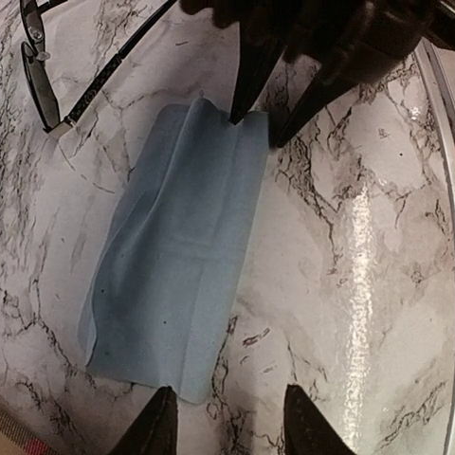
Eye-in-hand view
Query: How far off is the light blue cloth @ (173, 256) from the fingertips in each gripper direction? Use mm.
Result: Left by 25 millimetres, up by 19 millimetres and forward by 63 millimetres
